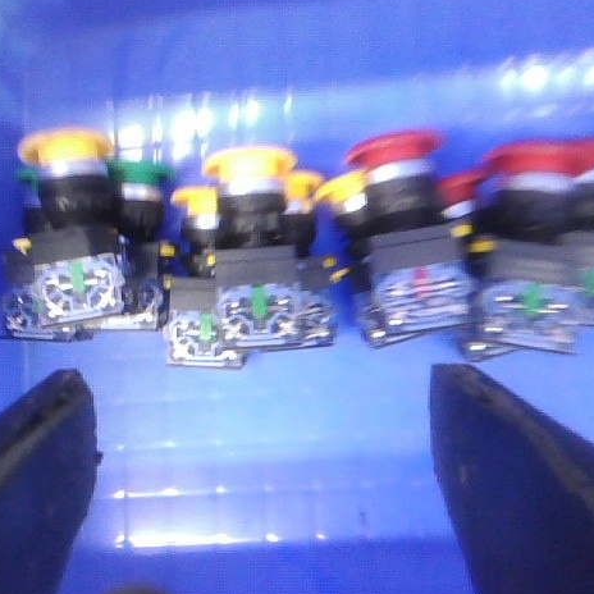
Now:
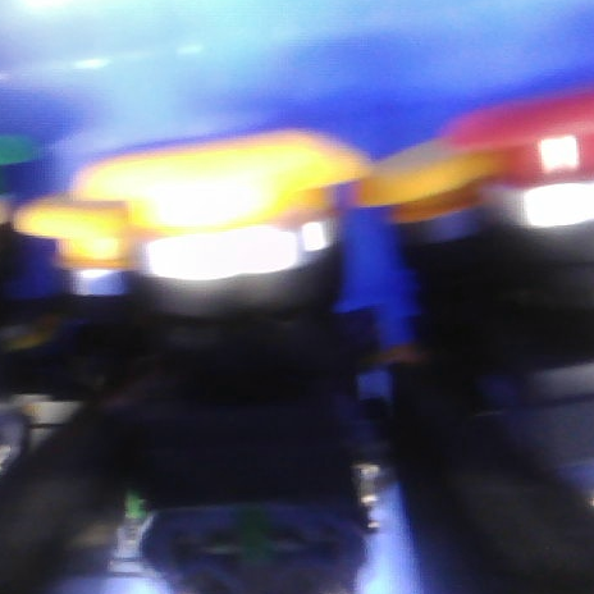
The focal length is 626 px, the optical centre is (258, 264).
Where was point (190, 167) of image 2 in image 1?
[246, 154]
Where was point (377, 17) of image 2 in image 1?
[332, 128]
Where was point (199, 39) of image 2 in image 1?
[251, 134]
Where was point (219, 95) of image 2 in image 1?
hidden
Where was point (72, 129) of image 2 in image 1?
[187, 172]
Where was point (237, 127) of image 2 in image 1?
hidden
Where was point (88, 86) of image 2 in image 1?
[198, 153]
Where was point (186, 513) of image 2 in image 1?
[233, 292]
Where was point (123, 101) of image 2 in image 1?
hidden
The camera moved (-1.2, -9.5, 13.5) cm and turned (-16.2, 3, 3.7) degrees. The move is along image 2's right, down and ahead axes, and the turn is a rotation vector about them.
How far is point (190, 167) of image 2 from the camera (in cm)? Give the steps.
Match in image 1: (246, 154)
Lens distortion: small
Without the rotation = (246, 154) rotated by (16.2, -3, -3.7) degrees = (196, -42)
Disparity in y = -42 - 167 = -209 px
Pixels from centre = -42 - 264 = -306 px
Depth = (focal length · move down - pixels from centre · move ahead) / disparity = (626 · (-9.5) - (-306) · 13.5) / (-209) = (-5947 - (-4131)) / (-209) = -1816 / (-209) = 8.7 cm
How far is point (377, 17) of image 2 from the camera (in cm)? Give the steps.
Match in image 1: (332, 128)
Lens distortion: small
Without the rotation = (332, 128) rotated by (16.2, -3, -3.7) degrees = (289, -78)
Disparity in y = -78 - 17 = -95 px
Pixels from centre = -78 - 264 = -342 px
Depth = (focal length · move down - pixels from centre · move ahead) / disparity = (626 · (-9.5) - (-342) · 13.5) / (-95) = (-5947 - (-4617)) / (-95) = -1330 / (-95) = 14.0 cm
